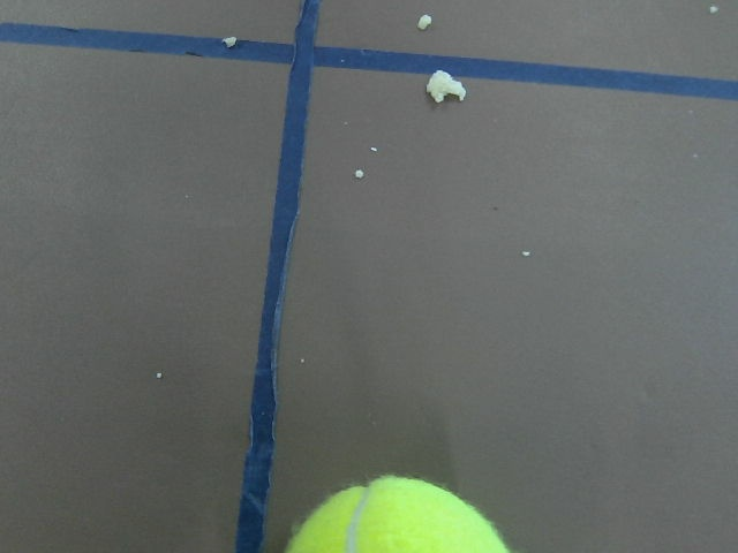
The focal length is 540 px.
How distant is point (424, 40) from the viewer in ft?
0.81

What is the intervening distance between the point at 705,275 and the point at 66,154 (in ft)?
0.91

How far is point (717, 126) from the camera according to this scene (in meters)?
0.24

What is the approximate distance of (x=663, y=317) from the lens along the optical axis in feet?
0.72

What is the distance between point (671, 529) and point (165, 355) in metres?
0.21

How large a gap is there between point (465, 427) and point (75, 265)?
0.17 m

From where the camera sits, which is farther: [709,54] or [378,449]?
[709,54]

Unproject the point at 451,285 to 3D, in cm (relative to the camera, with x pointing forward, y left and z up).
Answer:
(22.1, -3.4, -0.3)

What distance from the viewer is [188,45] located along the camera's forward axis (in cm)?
24.6

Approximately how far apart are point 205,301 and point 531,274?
0.442 feet

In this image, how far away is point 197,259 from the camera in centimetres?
22.2

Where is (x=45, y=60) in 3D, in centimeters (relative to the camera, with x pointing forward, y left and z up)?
(24.2, 14.7, 9.9)

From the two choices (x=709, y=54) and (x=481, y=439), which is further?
(x=709, y=54)

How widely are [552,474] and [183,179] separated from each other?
19.4 cm

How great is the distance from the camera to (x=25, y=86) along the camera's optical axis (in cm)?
23.8

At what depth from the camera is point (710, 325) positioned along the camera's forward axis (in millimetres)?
221

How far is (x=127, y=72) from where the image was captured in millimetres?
241

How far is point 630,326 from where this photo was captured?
8.65 inches

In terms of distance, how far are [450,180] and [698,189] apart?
108mm

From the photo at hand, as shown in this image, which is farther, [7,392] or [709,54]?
[709,54]

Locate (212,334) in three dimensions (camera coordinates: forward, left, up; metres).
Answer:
(0.218, 0.064, -0.023)
